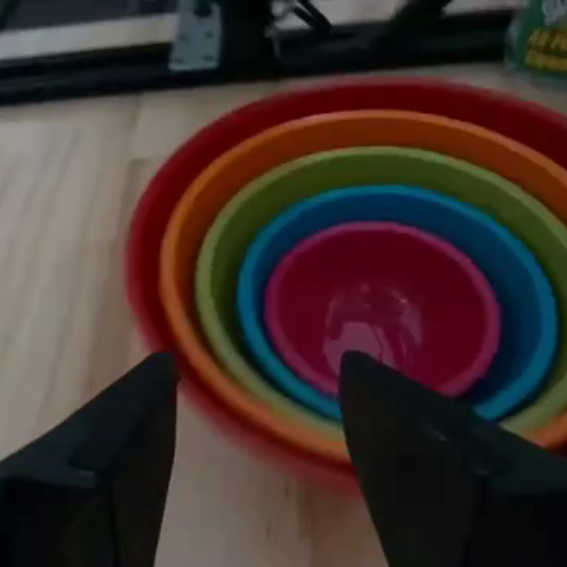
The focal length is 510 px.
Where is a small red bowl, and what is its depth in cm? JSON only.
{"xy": [396, 293], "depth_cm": 28.9}
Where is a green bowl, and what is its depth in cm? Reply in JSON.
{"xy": [322, 172], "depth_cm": 30.5}
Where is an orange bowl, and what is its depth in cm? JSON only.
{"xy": [322, 133], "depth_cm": 31.1}
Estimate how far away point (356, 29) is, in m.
0.54
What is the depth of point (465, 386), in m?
0.23
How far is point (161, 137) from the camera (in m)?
0.50
